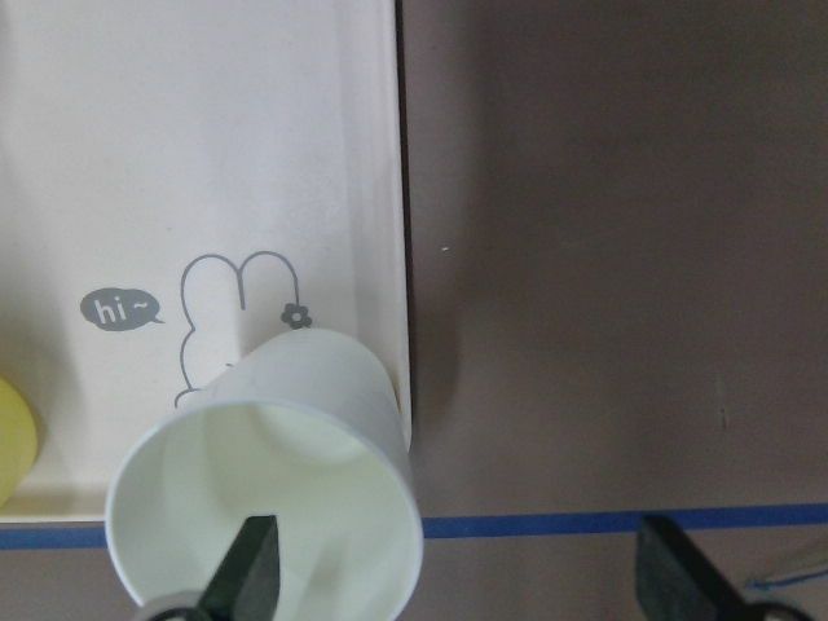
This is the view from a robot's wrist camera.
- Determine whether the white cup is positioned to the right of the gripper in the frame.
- No
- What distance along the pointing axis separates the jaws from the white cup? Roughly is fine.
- 7 cm
